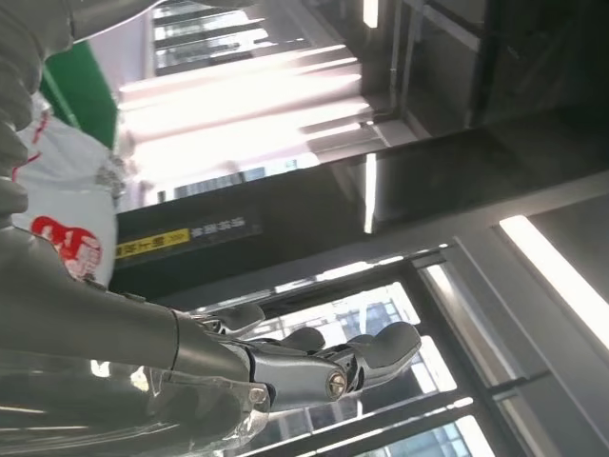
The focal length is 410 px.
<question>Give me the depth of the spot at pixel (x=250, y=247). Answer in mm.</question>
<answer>The camera sees the spot at pixel (x=250, y=247) at a depth of 456 millimeters.</answer>
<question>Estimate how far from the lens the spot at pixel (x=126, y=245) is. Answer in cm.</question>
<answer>The spot at pixel (x=126, y=245) has a depth from the camera of 46.4 centimeters.</answer>
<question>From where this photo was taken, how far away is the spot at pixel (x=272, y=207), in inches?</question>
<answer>The spot at pixel (x=272, y=207) has a depth from the camera of 19.2 inches.</answer>
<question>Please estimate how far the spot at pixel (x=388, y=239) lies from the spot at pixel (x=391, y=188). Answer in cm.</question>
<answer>distance from the spot at pixel (x=388, y=239) to the spot at pixel (x=391, y=188) is roughly 7.0 centimeters</answer>
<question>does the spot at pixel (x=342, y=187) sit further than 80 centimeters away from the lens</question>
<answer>No.</answer>
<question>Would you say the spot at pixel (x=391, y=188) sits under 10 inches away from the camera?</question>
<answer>No.</answer>
